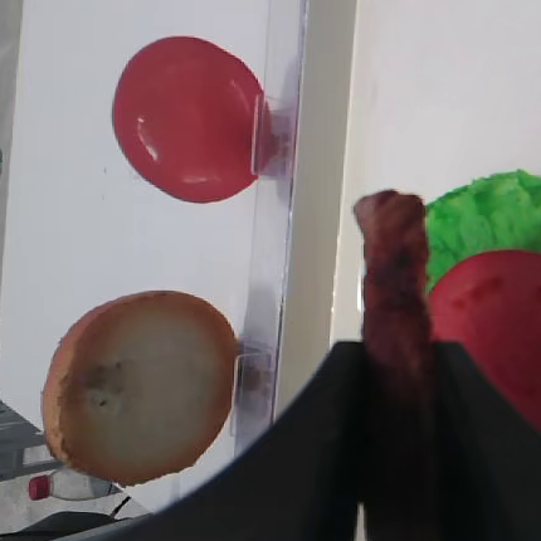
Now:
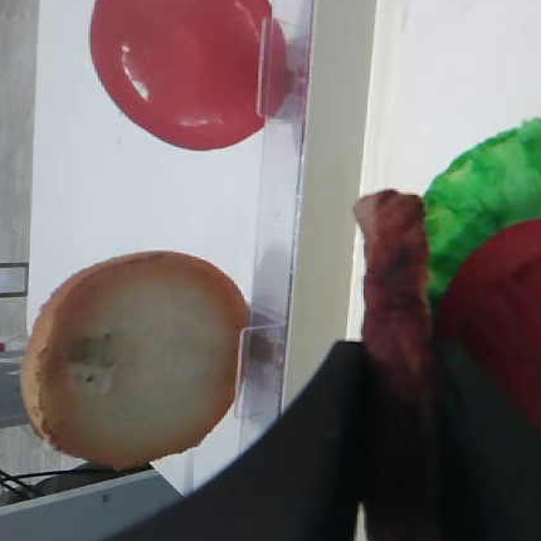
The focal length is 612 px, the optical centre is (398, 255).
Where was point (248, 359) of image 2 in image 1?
[240, 383]
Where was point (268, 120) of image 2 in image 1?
[259, 177]
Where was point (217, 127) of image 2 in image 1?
[214, 184]
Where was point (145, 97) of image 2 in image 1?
[155, 158]
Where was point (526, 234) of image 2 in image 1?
[478, 263]
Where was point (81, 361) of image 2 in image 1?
[96, 387]
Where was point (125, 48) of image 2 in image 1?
[140, 119]
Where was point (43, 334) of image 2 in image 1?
[64, 362]
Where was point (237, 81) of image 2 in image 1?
[232, 145]
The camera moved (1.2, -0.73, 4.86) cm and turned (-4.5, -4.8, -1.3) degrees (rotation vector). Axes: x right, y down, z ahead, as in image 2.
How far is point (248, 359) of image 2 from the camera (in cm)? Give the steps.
Match in image 1: (240, 383)
Lens distortion: small
Without the rotation = (240, 383) rotated by (4.5, 4.8, 1.3) degrees = (293, 329)
Shift in x = 293 - 248 = 45 px
Pixels from centre = 293 - 398 = -105 px
Depth = (focal length * move right - pixels from centre * move ahead) / shift = (612 * 1.2 - (-105) * 4.86) / 45 = (734.4 - (-510.3)) / 45 = 1244.7 / 45 = 27.7 cm
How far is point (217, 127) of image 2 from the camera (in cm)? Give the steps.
Match in image 1: (214, 184)
Lens distortion: small
Without the rotation = (214, 184) rotated by (4.5, 4.8, 1.3) degrees = (269, 133)
Shift in x = 269 - 217 = 52 px
Pixels from centre = 269 - 398 = -129 px
Depth = (focal length * move right - pixels from centre * move ahead) / shift = (612 * 1.2 - (-129) * 4.86) / 52 = (734.4 - (-626.94)) / 52 = 1361.34 / 52 = 26.2 cm
